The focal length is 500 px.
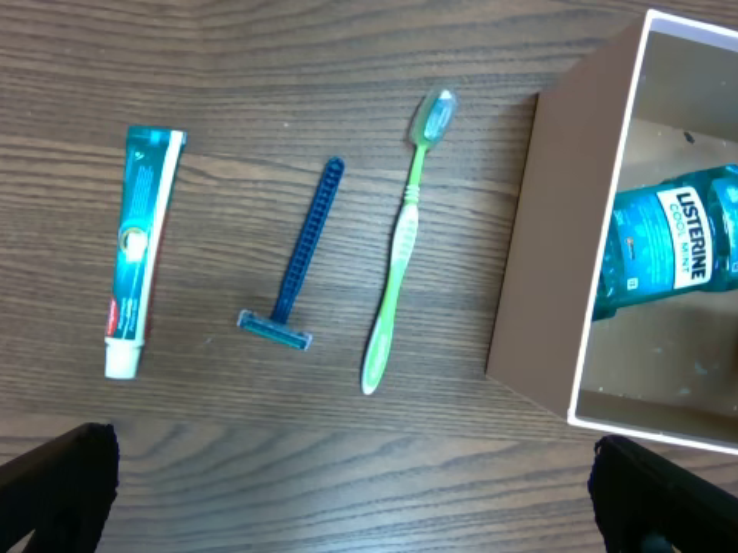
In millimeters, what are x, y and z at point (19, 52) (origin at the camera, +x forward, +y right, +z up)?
(280, -203, 130)

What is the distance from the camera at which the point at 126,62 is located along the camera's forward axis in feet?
0.945

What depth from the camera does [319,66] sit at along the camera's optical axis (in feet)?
0.994

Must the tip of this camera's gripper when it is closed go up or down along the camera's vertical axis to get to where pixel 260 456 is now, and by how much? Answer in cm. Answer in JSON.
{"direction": "down", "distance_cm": 7.5}

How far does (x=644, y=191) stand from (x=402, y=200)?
145 mm

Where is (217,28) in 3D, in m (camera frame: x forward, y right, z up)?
(0.295, -0.091, 0.149)

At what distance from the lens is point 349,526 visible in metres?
0.307

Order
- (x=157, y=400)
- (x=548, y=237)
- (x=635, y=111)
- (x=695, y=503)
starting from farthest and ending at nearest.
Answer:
(x=635, y=111) > (x=157, y=400) > (x=548, y=237) > (x=695, y=503)

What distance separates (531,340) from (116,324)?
22.2cm

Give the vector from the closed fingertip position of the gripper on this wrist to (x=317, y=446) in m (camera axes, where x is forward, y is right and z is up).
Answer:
(0.209, -0.027, -0.070)

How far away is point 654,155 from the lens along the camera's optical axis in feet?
1.082

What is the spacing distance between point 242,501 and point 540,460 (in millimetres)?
189

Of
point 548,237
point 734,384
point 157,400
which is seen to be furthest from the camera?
point 734,384

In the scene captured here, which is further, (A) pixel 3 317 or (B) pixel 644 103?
(B) pixel 644 103

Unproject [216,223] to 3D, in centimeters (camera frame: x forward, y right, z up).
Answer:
(29.5, -9.1, 3.2)

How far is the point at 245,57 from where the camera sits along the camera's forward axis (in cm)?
29.7

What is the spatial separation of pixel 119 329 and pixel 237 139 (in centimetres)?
12.9

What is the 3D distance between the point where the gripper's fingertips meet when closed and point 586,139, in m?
0.210

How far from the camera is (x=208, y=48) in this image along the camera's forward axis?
0.965 ft

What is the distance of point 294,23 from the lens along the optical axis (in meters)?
0.301

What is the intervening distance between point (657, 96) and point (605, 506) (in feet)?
0.882

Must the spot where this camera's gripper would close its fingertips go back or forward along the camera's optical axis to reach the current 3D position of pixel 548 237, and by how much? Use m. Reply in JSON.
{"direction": "forward", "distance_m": 0.168}

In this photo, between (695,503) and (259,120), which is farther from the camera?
(259,120)

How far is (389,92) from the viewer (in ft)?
1.013

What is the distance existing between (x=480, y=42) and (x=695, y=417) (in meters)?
0.261

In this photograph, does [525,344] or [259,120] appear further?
[259,120]

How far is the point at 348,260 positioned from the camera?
1.003 feet
